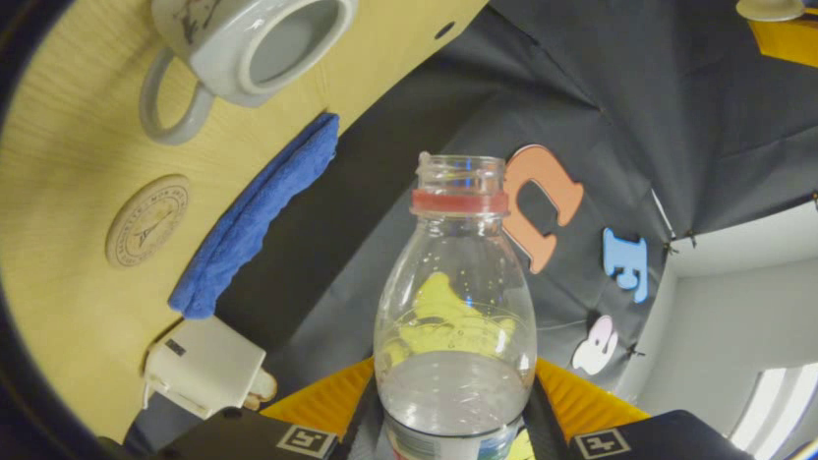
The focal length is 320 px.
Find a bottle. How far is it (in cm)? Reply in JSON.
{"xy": [453, 331], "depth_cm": 9.8}
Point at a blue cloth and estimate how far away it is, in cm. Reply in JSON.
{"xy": [235, 240], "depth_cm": 35.3}
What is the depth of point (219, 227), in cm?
33.2
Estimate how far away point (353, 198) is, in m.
0.65
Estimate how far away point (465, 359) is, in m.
0.10
